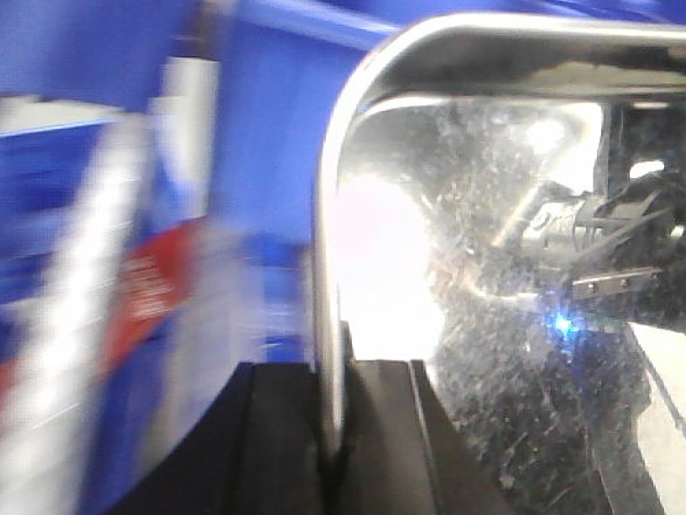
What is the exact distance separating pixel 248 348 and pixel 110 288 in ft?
0.335

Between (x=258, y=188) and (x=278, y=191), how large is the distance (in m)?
0.017

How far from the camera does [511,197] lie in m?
0.188

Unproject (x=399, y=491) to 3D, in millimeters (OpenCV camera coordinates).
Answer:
(7, 28, 86)

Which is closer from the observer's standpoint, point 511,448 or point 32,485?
point 511,448

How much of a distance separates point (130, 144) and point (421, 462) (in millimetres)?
578

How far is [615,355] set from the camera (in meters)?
0.197

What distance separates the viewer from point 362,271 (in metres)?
0.171

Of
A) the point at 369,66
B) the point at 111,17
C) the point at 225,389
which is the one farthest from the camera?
the point at 111,17

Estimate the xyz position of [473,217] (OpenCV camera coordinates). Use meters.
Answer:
(0.035, -0.011, 0.182)

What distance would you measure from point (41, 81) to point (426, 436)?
2.030ft

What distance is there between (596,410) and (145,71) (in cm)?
51.3

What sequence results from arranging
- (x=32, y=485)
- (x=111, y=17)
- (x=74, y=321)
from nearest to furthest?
1. (x=32, y=485)
2. (x=74, y=321)
3. (x=111, y=17)

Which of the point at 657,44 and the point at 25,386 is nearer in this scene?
the point at 657,44

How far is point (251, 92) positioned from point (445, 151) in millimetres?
329

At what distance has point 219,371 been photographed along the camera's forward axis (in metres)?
0.423

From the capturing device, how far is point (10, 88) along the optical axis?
1.996 feet

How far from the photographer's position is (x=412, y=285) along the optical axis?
175 millimetres

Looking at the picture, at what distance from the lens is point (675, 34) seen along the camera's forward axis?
0.186 m

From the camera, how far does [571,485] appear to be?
0.186 m

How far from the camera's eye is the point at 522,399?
0.600 ft

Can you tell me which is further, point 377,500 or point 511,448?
point 511,448

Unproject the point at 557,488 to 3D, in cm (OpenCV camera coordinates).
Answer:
(5.6, 6.0, 18.4)
